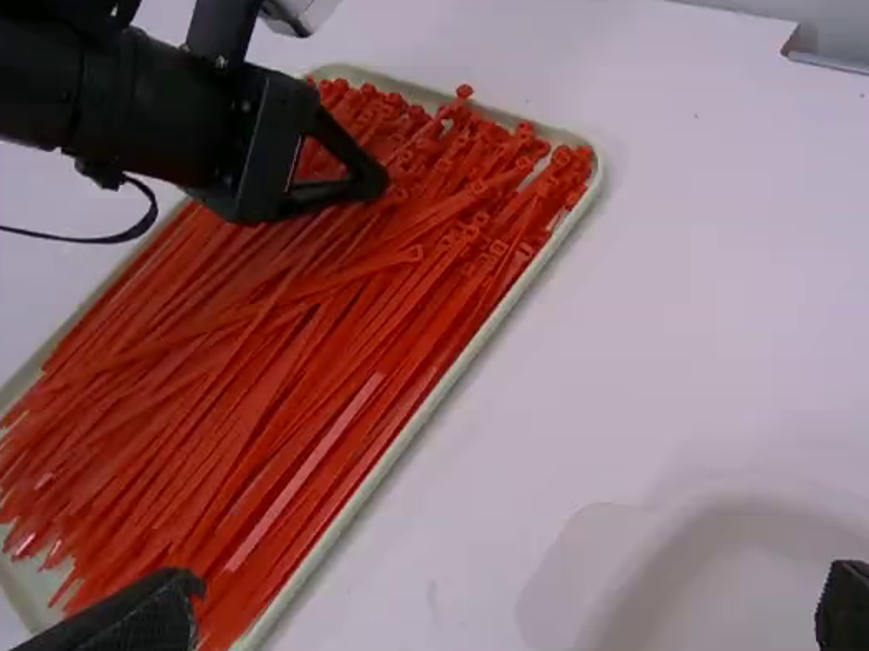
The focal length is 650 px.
Horizontally, the white shallow dish at [30, 587] is offset from the gripper to the left.
Measured along the approach axis, the fingertips are short of the white shallow dish at [30, 587] by 18.1 centimeters.
